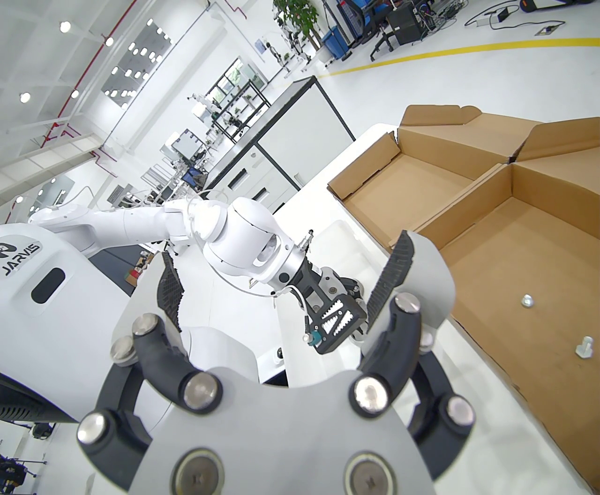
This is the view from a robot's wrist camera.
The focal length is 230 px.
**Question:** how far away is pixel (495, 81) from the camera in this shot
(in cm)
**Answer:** 139.0 cm.

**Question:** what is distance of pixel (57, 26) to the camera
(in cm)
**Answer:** That's 319.8 cm.

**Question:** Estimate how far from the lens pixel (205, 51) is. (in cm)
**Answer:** It's roughly 480.4 cm from the lens.

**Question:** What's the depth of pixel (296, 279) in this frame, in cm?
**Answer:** Roughly 30.9 cm from the viewpoint.

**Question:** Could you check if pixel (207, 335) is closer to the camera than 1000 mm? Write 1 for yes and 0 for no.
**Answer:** 1

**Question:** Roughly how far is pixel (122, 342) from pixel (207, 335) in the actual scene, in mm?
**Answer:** My estimate is 484 mm.

